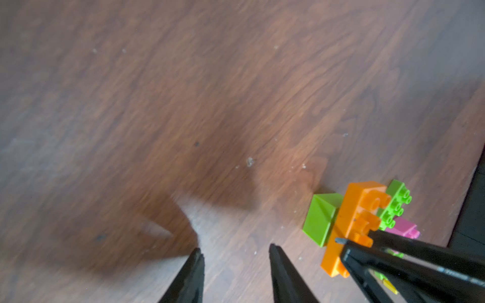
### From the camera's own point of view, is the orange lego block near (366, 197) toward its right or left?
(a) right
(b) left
a

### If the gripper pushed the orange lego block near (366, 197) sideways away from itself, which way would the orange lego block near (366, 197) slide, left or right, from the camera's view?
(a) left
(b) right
b

